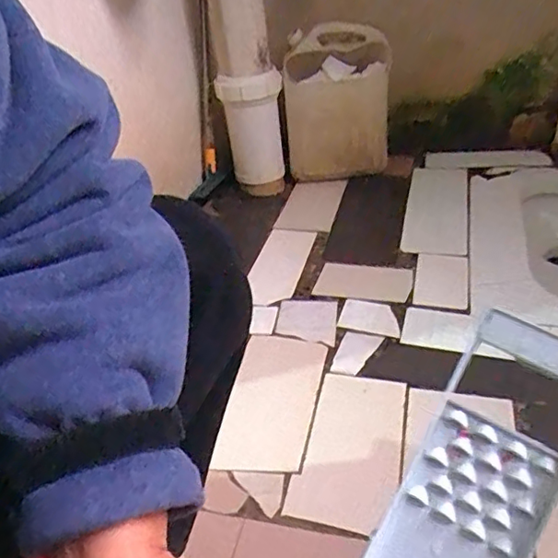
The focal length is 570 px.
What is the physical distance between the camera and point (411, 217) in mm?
1219

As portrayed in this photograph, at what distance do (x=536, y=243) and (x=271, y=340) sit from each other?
760 mm

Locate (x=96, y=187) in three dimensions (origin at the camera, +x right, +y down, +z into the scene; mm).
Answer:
(-91, -46, 284)

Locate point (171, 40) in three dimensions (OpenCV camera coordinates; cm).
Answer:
(-21.1, -47.0, 111.9)

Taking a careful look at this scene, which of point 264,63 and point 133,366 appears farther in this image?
point 264,63

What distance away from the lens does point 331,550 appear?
1.979 ft

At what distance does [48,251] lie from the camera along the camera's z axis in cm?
27.7

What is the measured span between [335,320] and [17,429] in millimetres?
689

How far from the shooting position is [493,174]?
1.275m

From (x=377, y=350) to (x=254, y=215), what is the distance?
1.721 ft

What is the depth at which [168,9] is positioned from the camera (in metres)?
1.092

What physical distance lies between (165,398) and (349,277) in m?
0.776

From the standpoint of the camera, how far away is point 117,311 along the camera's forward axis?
0.887ft

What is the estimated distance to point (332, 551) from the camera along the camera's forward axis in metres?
0.603

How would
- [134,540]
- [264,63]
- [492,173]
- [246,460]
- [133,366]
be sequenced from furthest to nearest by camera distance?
[492,173] → [264,63] → [246,460] → [133,366] → [134,540]

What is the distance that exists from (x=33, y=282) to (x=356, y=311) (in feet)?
2.379

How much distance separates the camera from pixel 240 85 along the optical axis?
3.835 ft

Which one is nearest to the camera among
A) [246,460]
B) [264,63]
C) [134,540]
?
[134,540]

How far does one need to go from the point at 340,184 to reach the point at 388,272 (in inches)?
15.07

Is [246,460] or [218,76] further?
[218,76]

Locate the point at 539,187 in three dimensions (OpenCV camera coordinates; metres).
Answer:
(0.563, -0.198, 1.232)

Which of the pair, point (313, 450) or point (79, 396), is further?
point (313, 450)

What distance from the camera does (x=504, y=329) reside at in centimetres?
81.3
